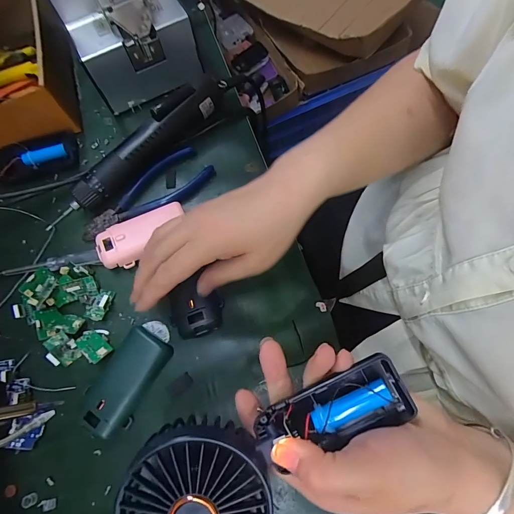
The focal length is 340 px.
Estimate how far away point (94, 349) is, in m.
0.31
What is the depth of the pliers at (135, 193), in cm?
36.1
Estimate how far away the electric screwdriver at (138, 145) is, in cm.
36.1
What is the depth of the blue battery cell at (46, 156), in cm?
39.1
